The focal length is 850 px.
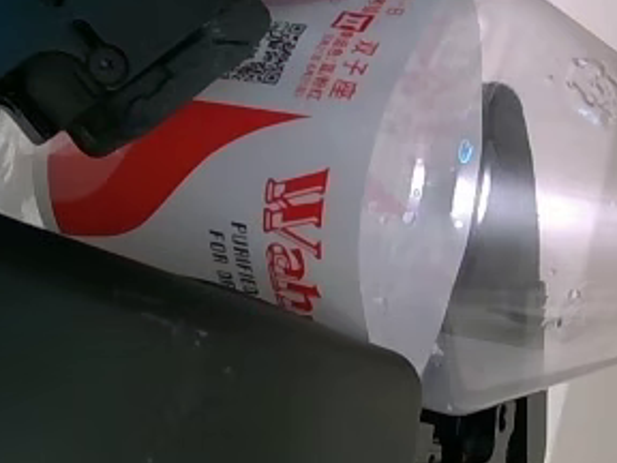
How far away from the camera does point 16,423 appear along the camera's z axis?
0.061m

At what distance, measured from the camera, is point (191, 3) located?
8.2 centimetres

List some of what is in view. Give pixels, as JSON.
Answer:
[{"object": "bottle", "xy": [562, 208]}]

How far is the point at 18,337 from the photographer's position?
0.200 feet

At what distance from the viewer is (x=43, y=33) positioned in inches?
2.95

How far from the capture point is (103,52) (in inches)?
3.08

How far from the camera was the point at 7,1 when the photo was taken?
0.073m

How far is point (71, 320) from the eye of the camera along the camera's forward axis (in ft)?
0.209

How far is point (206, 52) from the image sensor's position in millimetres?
86
